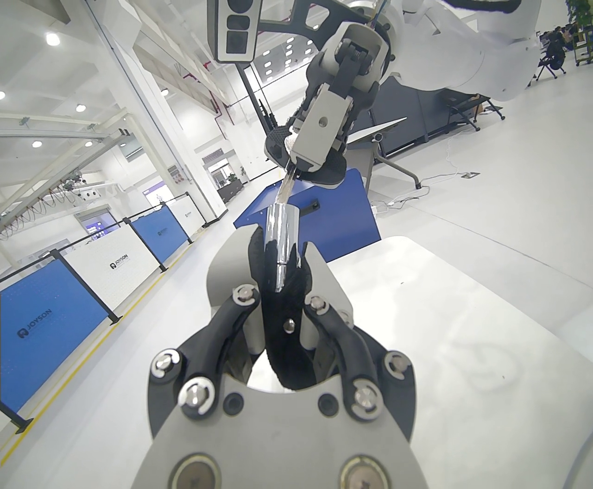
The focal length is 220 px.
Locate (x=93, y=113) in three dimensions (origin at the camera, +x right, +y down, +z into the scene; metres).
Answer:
(-4.451, -3.159, 4.855)

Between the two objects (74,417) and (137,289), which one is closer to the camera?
(74,417)

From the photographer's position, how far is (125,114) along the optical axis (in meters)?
4.534

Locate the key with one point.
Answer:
(287, 188)

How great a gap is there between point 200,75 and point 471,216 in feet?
23.219

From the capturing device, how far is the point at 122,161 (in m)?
5.890

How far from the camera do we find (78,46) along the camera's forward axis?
343.9cm

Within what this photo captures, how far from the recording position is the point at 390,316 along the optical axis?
0.396 m

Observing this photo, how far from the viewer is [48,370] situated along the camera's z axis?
207.9 cm

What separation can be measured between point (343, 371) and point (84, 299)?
3.699 metres

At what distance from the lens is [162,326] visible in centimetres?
221.6

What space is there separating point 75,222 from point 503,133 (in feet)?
27.440

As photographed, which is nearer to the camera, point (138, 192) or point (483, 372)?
point (483, 372)

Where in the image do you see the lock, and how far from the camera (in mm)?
[281,222], 129 mm

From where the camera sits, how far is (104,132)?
4.950 m

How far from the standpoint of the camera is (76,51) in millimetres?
3499

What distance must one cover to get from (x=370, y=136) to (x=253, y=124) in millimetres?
6197

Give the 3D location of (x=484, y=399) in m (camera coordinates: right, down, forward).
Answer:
(0.228, 0.172, 0.230)

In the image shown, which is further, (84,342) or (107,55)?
(107,55)
